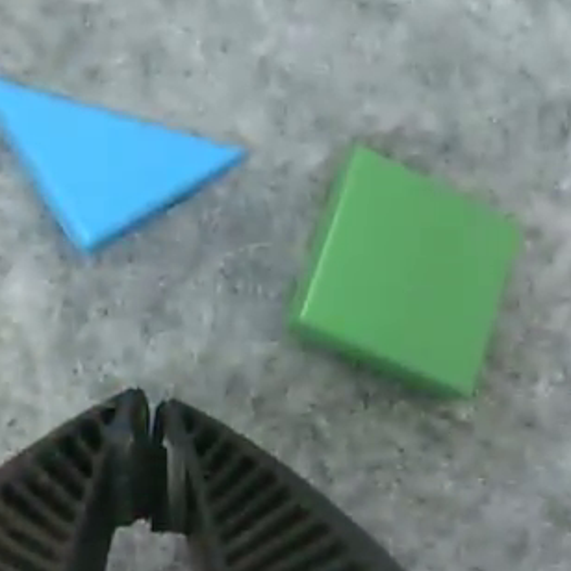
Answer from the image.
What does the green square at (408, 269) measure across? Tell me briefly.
The width of the green square at (408, 269) is 3.6 centimeters.
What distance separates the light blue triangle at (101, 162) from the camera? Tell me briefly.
From the lens, the light blue triangle at (101, 162) is about 14.4 centimeters away.
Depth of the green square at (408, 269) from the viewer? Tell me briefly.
The green square at (408, 269) sits 15.2 centimeters from the camera.
